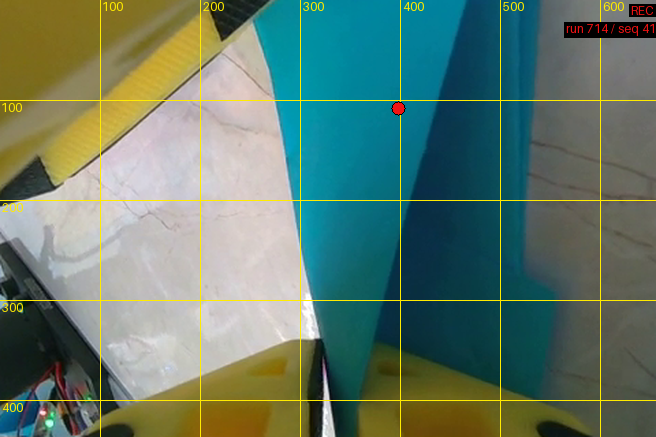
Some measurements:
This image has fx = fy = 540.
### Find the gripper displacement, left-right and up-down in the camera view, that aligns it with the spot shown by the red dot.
Right: 0.9 cm / up: 4.6 cm

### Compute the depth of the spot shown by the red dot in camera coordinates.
7.6 cm

